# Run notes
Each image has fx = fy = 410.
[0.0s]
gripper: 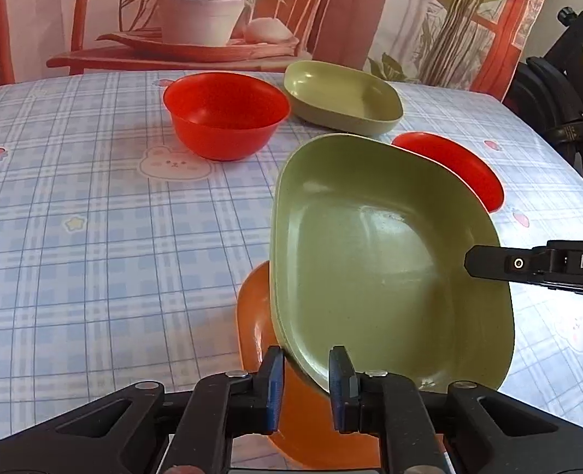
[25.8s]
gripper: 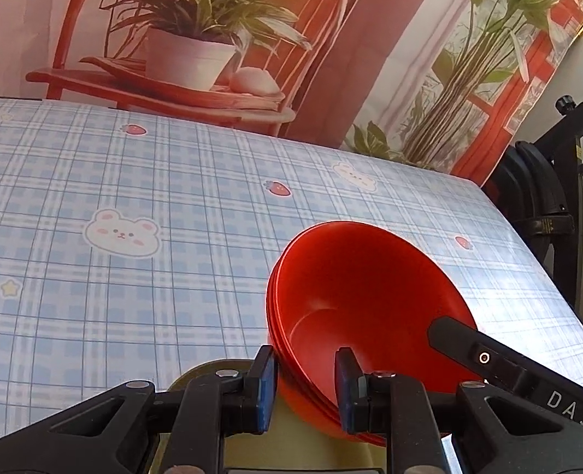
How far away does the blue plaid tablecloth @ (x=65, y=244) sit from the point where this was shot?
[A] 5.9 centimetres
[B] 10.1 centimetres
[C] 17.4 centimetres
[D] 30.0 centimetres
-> D
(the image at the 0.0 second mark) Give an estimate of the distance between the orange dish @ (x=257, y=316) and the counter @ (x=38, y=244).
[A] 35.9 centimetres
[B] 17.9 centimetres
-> B
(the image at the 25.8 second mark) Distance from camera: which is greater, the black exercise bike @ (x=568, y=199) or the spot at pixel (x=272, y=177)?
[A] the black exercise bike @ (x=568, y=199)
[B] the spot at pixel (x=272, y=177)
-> A
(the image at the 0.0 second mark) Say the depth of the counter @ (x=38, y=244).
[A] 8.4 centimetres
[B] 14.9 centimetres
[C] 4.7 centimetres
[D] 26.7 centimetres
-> D
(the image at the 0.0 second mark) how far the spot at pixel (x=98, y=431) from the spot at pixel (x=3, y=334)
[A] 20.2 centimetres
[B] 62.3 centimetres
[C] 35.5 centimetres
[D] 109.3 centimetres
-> A
